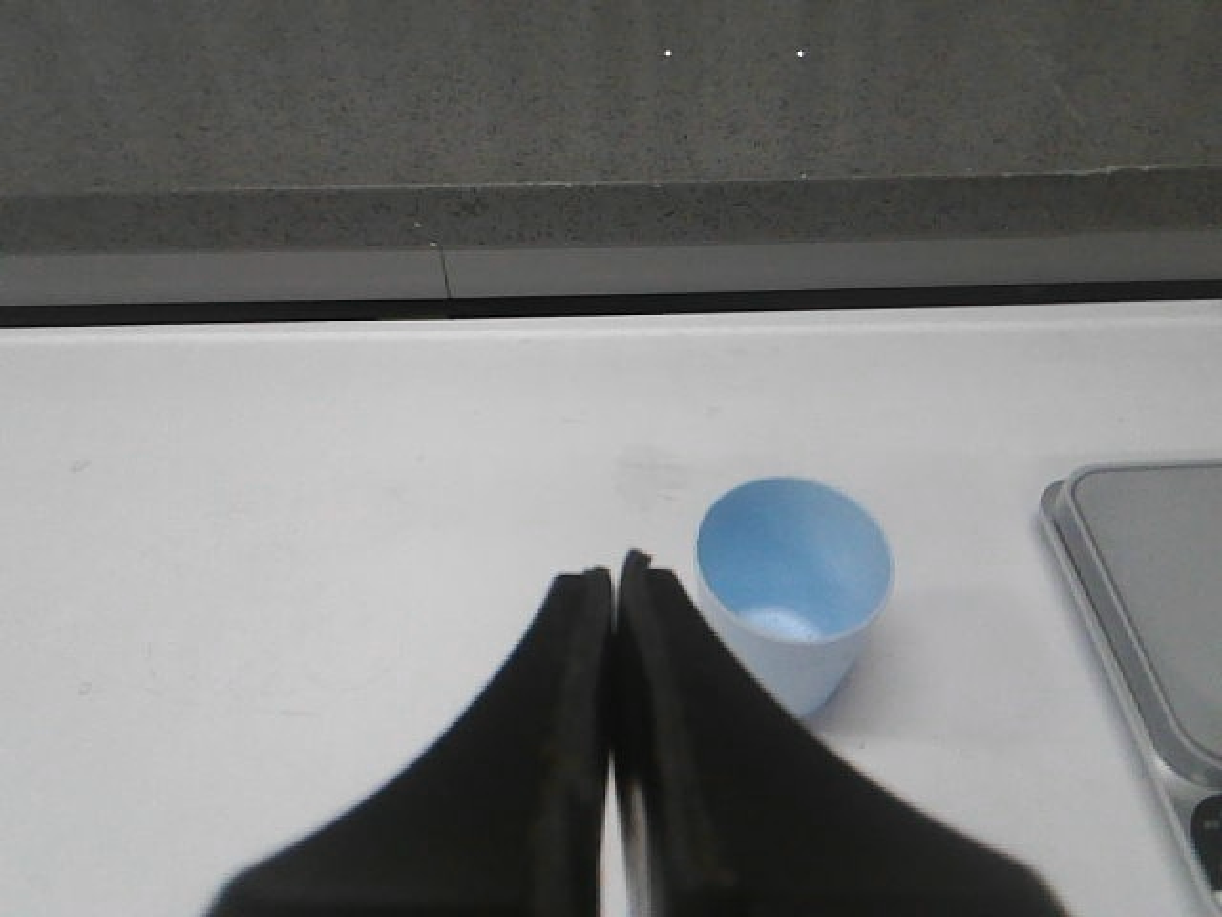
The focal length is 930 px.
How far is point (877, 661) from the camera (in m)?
0.41
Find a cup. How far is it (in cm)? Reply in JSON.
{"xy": [795, 564], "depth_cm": 40.9}
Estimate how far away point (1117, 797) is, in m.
0.37
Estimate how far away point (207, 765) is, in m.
0.39
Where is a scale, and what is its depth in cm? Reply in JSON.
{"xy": [1135, 530], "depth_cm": 41.3}
